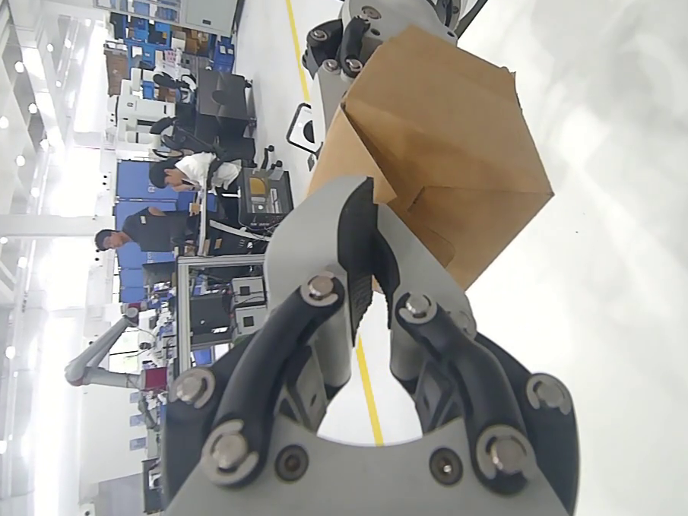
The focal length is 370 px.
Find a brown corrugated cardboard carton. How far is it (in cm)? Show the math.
Location: (432, 121)
Edges: (347, 92), (537, 211)
Size in the image = √((537 - 347)² + (211 - 92)²) = 224 px
Real size ≈ 8.7 cm
Distance from the camera = focal length × real size / size in the image = 370 × 8.7 / 224 = 14.4 cm
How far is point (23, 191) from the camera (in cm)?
562.7
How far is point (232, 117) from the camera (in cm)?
410.8
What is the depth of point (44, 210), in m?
5.658
